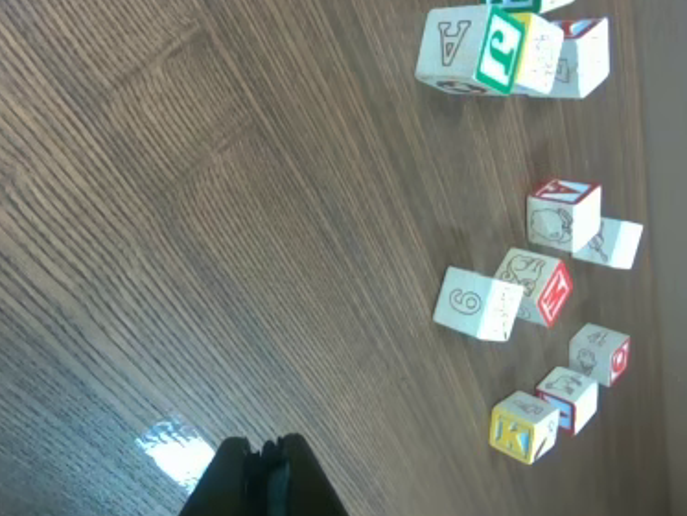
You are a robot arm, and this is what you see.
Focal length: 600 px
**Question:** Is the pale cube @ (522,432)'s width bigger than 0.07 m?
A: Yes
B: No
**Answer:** B: No

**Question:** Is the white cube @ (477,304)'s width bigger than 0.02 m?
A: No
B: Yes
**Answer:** B: Yes

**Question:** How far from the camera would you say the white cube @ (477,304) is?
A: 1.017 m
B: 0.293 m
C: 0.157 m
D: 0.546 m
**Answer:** B: 0.293 m

